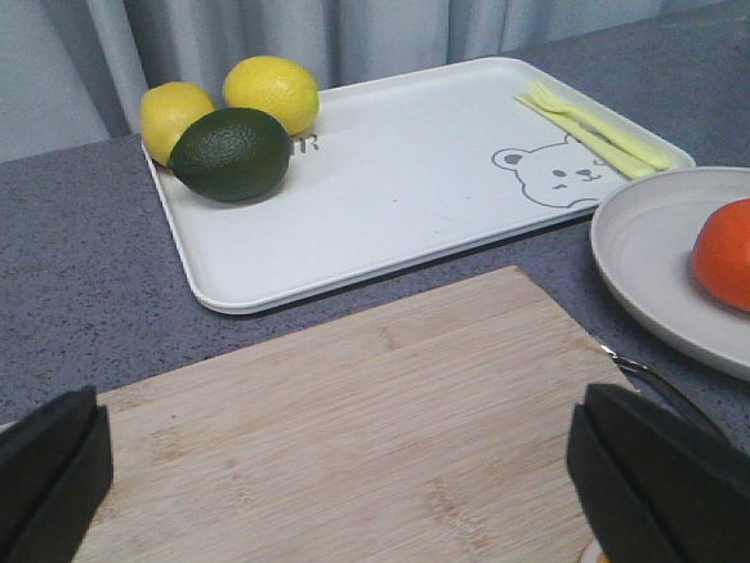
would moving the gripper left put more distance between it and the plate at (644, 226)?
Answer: yep
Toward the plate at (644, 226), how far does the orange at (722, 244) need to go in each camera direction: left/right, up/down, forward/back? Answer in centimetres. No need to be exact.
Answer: left by 1 centimeter / up by 2 centimeters / forward by 7 centimeters
